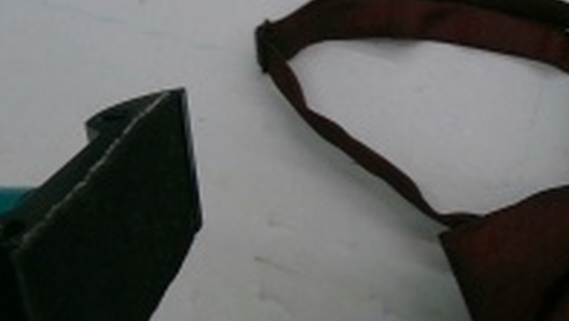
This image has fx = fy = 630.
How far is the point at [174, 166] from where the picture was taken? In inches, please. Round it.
It's 4 inches away.
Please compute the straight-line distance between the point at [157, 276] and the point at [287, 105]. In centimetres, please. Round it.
~12 centimetres
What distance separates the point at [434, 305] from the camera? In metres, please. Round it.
The point at [434, 305] sits about 0.17 metres away.
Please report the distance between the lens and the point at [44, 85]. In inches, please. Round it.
Estimated at 9 inches.
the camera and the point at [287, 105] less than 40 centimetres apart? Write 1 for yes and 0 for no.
1
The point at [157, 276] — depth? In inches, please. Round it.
4 inches.
